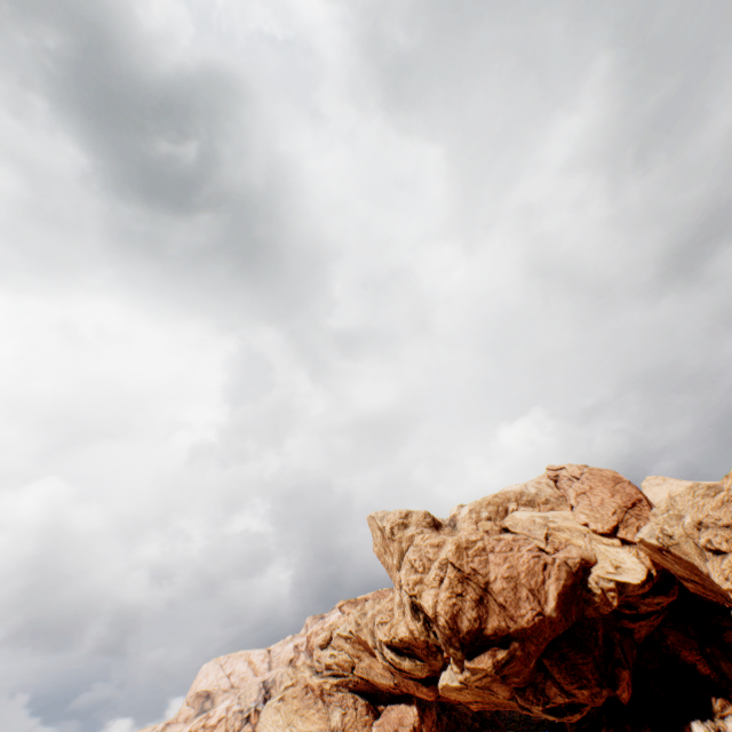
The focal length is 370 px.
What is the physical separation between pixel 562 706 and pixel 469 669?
16.2 m

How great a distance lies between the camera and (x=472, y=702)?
6228 cm

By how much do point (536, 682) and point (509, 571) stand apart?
1683 centimetres

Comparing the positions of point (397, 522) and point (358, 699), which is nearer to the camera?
point (397, 522)

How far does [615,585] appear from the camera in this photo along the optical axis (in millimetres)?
48750

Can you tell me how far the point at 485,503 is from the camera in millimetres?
64812

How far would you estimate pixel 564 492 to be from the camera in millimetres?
65375

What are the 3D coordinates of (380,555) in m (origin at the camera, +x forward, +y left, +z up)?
(69.31, -2.71, -35.85)

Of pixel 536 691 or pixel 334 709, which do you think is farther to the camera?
pixel 334 709

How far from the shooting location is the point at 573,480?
66500 millimetres

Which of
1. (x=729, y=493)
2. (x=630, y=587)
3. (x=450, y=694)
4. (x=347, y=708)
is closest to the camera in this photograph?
(x=729, y=493)

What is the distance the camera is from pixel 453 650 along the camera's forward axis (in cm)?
4844

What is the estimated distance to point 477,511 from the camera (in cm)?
6425

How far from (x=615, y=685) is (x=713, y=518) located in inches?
1187

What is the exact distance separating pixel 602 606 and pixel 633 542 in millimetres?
10292

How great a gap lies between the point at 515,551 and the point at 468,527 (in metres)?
10.2

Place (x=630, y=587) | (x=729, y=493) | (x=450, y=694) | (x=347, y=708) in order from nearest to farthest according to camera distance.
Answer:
(x=729, y=493), (x=630, y=587), (x=450, y=694), (x=347, y=708)

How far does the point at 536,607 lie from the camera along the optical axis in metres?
45.3

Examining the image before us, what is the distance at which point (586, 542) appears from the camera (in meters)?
53.6

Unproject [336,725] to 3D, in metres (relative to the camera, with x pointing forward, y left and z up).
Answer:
(73.50, 5.86, -72.24)

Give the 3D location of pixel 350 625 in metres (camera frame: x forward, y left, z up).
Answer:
(76.06, 3.21, -53.84)

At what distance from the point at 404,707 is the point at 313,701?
20.6 meters

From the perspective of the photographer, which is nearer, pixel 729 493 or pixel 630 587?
pixel 729 493
